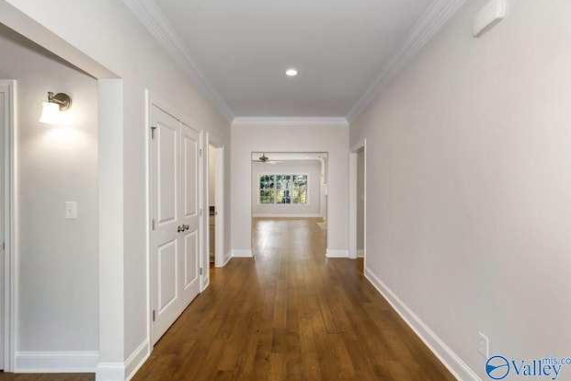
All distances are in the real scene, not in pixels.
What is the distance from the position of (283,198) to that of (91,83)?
40.1 feet

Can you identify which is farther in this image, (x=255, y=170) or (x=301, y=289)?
(x=255, y=170)

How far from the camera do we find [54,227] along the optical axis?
7.03ft

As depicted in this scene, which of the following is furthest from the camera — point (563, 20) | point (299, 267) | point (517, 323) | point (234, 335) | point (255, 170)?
point (255, 170)

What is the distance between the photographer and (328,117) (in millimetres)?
5580

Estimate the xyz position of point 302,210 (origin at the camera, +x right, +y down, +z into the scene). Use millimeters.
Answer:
(775, 930, 14078)

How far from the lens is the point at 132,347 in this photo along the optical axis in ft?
7.01

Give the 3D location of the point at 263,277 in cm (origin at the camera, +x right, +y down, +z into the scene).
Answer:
(-32, 128, 444)

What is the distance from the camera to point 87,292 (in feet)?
7.01

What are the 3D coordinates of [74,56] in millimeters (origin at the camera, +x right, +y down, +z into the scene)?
(-1154, -732, 1662)

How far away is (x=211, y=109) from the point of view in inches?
168

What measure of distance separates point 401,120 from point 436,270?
1.55 metres

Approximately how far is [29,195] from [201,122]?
6.71 ft

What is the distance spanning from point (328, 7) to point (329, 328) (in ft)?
8.90

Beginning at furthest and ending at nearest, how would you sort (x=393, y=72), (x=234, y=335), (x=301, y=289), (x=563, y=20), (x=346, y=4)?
(x=301, y=289), (x=393, y=72), (x=234, y=335), (x=346, y=4), (x=563, y=20)

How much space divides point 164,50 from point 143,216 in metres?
1.49

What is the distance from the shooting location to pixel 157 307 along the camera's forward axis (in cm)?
255

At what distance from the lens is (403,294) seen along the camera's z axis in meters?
3.08

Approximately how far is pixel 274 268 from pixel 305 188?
936 centimetres

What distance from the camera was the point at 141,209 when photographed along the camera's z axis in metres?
2.26

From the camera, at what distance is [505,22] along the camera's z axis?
163cm

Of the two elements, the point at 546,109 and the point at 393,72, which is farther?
the point at 393,72

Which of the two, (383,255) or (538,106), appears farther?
(383,255)
